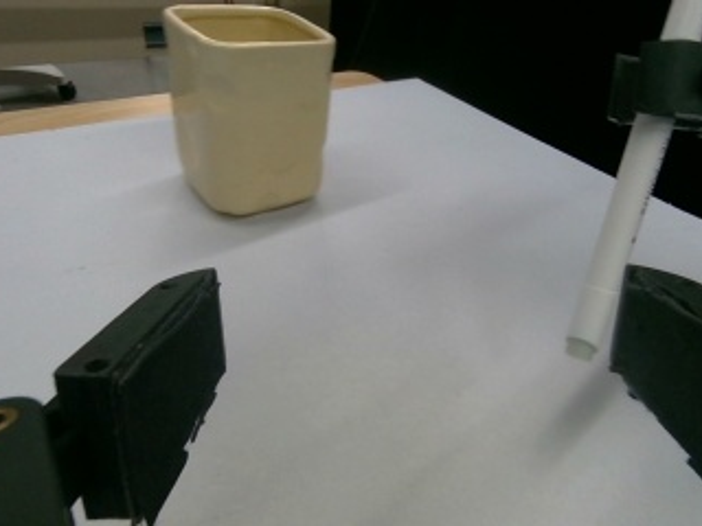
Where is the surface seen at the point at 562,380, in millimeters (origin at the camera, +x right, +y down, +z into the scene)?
(108, 60, 239)

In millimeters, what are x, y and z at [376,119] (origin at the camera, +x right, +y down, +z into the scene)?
(25, -143, 472)

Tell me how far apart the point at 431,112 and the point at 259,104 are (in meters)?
0.284

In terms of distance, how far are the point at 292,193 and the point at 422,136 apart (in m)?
0.185

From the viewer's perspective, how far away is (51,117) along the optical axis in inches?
17.09

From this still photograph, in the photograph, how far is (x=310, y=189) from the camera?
327mm

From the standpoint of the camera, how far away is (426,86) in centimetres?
57.1

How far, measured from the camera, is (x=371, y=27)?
1300mm

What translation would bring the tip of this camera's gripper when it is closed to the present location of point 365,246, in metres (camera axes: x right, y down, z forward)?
(-0.004, -0.018, 0.195)

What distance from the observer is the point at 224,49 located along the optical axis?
0.794 feet

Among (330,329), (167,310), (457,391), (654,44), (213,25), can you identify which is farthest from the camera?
(213,25)

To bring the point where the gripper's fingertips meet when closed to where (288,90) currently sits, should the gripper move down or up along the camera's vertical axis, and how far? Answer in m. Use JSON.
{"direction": "up", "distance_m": 0.105}

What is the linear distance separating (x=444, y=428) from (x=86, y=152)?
0.321 m

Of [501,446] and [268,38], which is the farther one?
[268,38]

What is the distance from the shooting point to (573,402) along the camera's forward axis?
229 mm

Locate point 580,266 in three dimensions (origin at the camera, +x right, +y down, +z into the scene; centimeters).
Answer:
(15.6, 0.2, 31.9)

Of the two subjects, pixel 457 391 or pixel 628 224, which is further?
pixel 457 391

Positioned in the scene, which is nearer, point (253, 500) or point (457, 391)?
point (253, 500)

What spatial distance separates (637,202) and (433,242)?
164mm

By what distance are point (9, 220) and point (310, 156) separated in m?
0.183

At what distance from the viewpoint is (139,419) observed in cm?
6.6

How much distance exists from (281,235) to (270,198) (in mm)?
26

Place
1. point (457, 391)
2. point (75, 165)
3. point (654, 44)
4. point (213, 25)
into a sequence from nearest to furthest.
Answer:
point (654, 44)
point (457, 391)
point (213, 25)
point (75, 165)

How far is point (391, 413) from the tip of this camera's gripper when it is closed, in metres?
0.118

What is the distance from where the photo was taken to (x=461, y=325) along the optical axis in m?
0.262

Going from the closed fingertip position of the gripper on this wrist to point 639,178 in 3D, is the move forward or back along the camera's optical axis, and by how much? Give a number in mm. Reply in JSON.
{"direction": "forward", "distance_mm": 48}

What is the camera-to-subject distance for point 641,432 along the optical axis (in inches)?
8.63
